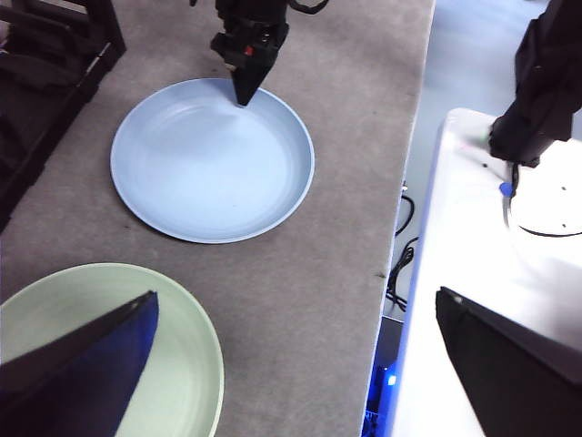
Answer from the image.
What's the 3D distance pixel (485, 296) to pixel (396, 413)? (in inches) No need to be exact. Approx. 6 in.
Say the depth of pixel (333, 89). (in inches) No need to be exact. Approx. 20 in.
Does the gap between the lens and pixel (316, 156) exceed 8 in? Yes.
What is the depth value of pixel (485, 296)? (in inches) No need to be exact. Approx. 16 in.
6 in: is pixel (111, 339) farther than that from the camera? No.
Check whether the distance from the camera to pixel (68, 299) exceeds 20 in. No.
i need the depth for pixel (396, 413)
(in inches) No need to be exact. Approx. 14 in.
